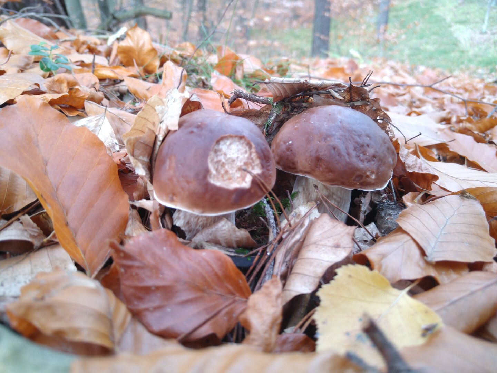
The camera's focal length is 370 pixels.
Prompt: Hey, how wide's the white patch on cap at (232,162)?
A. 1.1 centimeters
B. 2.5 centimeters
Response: B.

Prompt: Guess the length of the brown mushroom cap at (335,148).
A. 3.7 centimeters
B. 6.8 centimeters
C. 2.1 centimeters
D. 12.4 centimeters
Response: B.

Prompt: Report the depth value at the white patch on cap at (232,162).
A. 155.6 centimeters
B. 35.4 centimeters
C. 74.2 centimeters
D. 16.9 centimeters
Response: D.

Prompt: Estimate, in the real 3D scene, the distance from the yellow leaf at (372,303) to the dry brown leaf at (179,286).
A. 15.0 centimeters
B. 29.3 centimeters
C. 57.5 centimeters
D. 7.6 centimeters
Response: D.

